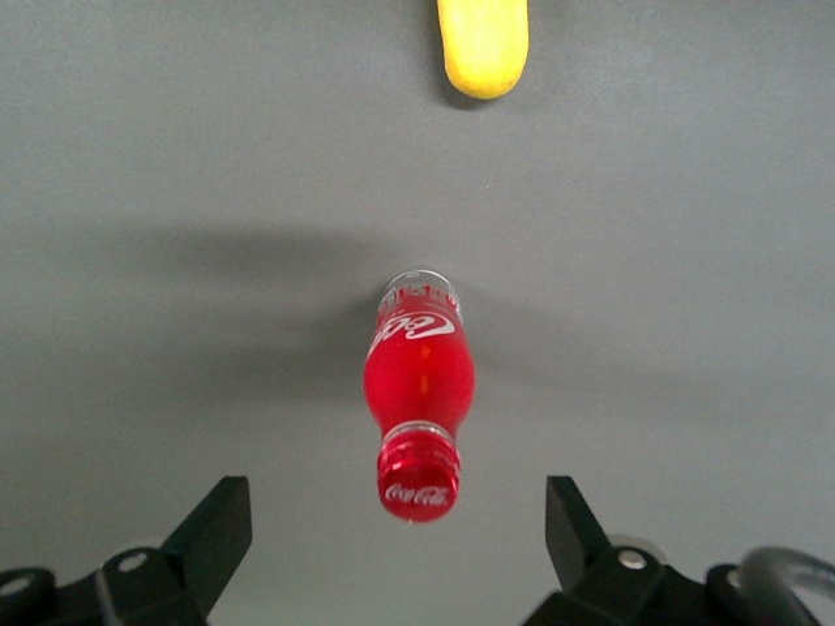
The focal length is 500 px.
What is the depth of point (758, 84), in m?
0.288
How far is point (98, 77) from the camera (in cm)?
27.7
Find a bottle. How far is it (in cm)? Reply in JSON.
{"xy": [420, 378], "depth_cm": 19.4}
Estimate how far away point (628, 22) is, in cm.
27.6
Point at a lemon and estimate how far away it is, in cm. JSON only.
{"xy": [484, 46], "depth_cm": 23.4}
